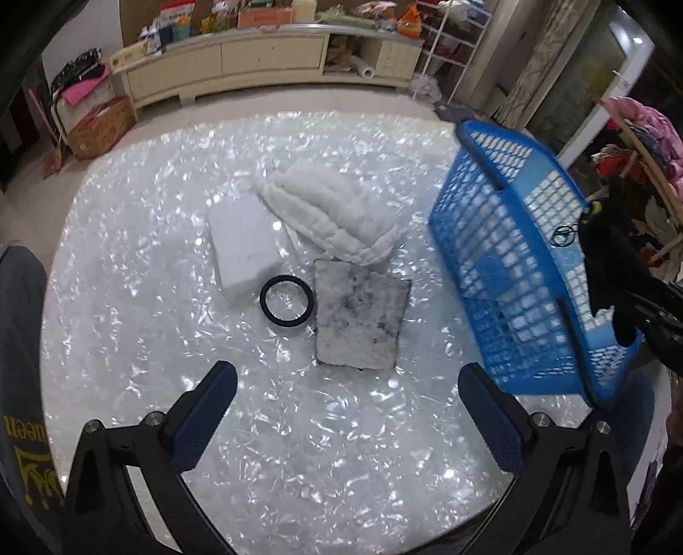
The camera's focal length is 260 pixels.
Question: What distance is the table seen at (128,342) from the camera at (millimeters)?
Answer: Maybe 180 mm.

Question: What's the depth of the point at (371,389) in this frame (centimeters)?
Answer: Estimated at 20.9 cm.

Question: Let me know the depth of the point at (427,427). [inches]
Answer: Roughly 7.9 in.

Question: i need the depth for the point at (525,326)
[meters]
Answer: Its depth is about 0.163 m.

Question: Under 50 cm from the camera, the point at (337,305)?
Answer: yes

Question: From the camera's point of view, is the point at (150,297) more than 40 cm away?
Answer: no

